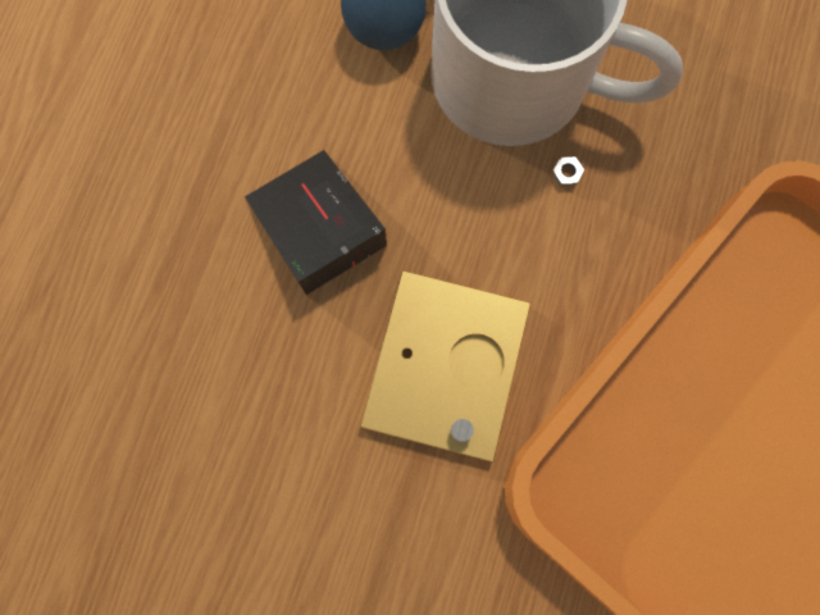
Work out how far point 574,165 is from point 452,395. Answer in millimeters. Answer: approximately 131 mm
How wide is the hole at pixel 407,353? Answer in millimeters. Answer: approximately 5 mm
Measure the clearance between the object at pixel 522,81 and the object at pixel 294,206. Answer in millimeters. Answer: approximately 63 mm
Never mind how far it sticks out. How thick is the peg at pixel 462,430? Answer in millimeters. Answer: approximately 10 mm
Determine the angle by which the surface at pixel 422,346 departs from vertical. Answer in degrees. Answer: approximately 90 deg
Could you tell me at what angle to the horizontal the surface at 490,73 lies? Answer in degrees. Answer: approximately 90 deg
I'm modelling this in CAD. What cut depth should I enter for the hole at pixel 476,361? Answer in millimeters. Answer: approximately 4 mm
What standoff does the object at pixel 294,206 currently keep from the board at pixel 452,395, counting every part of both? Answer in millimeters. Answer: approximately 16 mm
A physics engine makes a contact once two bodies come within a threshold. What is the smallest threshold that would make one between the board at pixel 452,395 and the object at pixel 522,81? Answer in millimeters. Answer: approximately 78 mm
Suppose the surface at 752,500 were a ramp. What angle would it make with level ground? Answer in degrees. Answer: approximately 0 deg
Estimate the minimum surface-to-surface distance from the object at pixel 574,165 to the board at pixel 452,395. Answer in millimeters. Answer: approximately 64 mm
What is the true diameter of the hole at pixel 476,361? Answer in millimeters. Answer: approximately 26 mm
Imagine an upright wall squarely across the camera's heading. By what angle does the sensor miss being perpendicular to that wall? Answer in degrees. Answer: approximately 11 deg
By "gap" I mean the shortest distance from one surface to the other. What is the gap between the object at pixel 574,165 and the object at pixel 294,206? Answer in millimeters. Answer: approximately 91 mm
